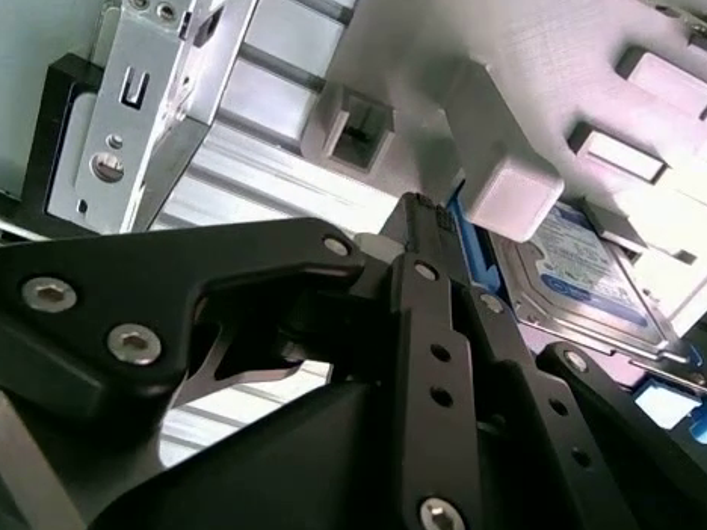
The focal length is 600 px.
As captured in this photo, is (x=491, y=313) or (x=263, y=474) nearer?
(x=263, y=474)

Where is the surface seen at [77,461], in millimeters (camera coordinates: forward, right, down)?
(70, -32, 23)

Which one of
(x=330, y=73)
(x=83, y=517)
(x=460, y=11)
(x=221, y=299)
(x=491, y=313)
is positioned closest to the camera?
(x=83, y=517)

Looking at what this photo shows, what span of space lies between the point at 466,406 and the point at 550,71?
0.936 ft

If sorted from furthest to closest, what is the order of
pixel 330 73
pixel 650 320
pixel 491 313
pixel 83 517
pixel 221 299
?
pixel 330 73, pixel 650 320, pixel 491 313, pixel 221 299, pixel 83 517

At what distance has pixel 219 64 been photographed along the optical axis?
1.051 feet

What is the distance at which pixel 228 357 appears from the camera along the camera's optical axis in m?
0.106

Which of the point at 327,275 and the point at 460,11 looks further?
the point at 460,11

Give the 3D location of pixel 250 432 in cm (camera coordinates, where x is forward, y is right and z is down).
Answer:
(7.5, -1.3, 2.1)

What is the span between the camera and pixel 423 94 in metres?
0.333

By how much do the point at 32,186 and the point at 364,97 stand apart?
19.2 cm

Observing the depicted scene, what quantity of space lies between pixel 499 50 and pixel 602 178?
103 mm

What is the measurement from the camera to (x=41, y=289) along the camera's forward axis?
0.076 m

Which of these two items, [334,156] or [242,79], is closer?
[334,156]

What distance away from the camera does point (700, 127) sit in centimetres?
33.5

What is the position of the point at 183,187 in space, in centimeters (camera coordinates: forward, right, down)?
(37.2, -10.4, -4.7)

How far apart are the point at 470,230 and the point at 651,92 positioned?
13.3 cm

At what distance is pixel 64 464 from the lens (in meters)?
0.070

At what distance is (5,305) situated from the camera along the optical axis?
0.071 metres

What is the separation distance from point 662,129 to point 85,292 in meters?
0.345

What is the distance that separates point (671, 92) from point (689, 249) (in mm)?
124

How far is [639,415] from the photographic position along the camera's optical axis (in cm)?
10.9

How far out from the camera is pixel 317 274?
10.7 cm
